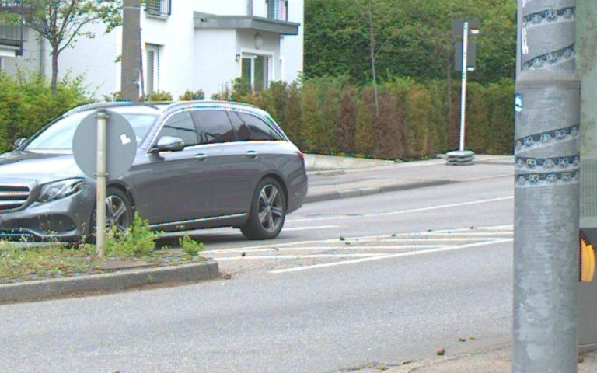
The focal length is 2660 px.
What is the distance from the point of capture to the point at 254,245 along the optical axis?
89.4ft

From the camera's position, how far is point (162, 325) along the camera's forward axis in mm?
18138

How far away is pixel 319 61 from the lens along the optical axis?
69570 millimetres

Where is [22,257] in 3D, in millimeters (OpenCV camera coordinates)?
(-2256, 578, 21662)

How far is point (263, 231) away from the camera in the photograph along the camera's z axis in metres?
29.7

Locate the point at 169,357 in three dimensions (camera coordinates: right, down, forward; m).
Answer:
(-0.77, 1.02, 15.86)

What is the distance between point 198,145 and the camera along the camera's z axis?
26.3 m

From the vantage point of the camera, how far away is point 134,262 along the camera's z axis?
2191 cm

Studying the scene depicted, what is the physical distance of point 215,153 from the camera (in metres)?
26.7

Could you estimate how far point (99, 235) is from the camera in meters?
25.1

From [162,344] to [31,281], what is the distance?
3.35 meters

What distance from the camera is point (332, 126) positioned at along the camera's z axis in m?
57.4

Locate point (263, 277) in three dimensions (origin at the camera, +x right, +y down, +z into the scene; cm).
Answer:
(-30, 77, 2288)

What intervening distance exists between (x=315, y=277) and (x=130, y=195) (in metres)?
3.10

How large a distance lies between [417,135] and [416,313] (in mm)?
37827
